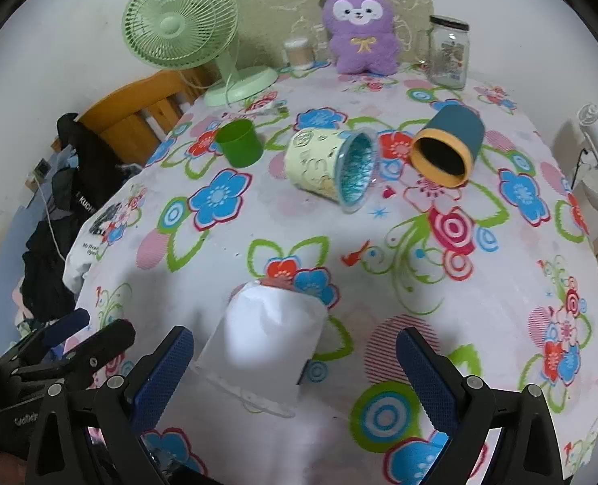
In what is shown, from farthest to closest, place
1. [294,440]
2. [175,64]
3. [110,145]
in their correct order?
[110,145], [175,64], [294,440]

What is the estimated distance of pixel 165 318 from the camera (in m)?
0.217

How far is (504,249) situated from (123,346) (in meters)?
0.311

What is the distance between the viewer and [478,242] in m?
0.186

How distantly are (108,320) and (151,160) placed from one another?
1.001ft

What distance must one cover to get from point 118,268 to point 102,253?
71 mm

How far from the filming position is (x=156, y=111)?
23.86 inches

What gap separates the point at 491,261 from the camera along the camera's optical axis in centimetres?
17.4

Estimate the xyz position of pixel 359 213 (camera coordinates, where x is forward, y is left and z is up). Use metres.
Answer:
(0.230, -0.057, 0.028)

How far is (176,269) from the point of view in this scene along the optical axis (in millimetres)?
245

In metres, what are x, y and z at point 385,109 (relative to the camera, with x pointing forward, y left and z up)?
(0.315, -0.128, 0.199)

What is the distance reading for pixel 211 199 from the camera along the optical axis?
288mm

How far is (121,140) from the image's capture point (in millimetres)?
709

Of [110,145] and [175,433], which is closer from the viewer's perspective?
[175,433]

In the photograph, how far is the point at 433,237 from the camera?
0.655ft

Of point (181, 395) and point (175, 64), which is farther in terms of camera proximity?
point (175, 64)

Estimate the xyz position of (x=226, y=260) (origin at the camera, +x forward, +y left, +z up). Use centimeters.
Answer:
(23.6, 7.1, -1.7)

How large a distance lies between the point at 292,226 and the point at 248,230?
46mm

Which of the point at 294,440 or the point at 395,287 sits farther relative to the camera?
the point at 395,287

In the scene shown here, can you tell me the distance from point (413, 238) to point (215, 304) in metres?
0.189

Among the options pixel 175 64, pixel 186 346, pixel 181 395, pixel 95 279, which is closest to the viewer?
pixel 186 346

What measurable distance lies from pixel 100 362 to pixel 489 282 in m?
0.285

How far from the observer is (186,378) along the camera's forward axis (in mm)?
181
